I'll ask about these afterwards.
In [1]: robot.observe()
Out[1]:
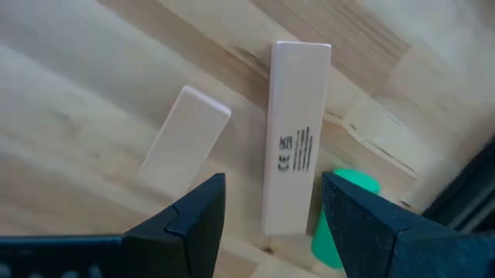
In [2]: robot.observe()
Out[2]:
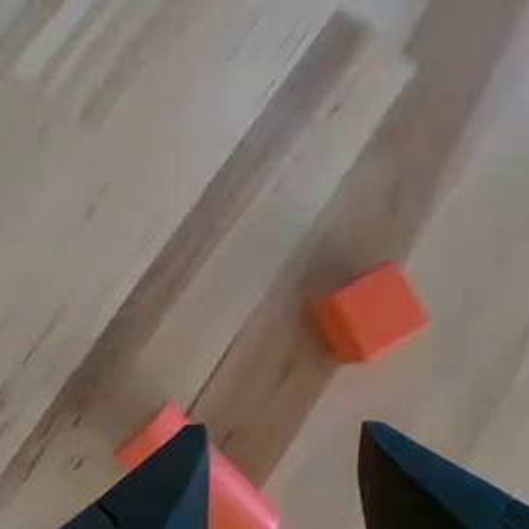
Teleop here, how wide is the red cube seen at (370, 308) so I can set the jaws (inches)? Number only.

1.2

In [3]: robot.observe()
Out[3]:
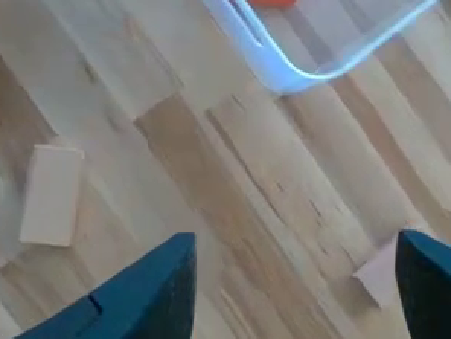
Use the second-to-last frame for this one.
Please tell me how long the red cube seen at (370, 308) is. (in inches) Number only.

1.8

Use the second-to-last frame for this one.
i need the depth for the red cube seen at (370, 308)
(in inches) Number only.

9.4

